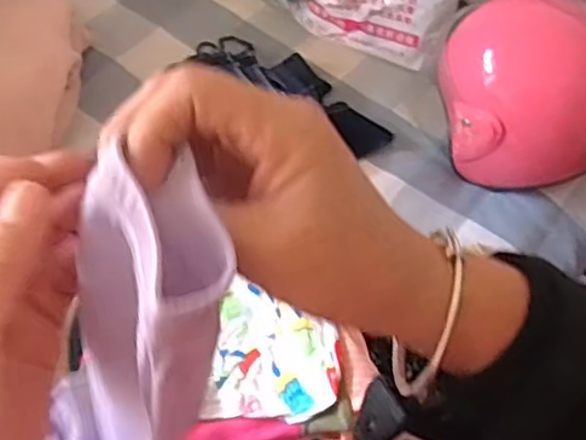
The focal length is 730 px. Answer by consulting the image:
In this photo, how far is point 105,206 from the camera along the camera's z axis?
0.25 m

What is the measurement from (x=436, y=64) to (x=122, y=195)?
2.937 ft

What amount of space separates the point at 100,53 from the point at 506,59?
2.044ft

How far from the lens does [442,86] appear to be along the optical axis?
1015mm

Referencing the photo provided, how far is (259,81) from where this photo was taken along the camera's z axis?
1100 mm

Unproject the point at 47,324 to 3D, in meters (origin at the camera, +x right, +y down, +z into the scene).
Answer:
(-0.098, 0.041, 0.296)

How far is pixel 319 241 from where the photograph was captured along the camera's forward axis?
254 millimetres

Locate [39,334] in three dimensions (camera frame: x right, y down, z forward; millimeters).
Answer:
(-100, 44, 292)

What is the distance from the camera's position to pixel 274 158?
251mm

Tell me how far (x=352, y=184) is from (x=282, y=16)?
1031mm

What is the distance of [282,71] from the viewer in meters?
1.09

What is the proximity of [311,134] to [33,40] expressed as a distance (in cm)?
89.6

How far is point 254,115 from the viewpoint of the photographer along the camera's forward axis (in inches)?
9.73

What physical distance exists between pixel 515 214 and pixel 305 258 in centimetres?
83.4

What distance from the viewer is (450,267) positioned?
0.924ft

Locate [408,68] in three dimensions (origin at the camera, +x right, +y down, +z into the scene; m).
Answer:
(0.186, -0.245, 1.161)

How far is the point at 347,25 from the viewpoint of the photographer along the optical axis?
1.19 metres

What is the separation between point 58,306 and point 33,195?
0.06 m
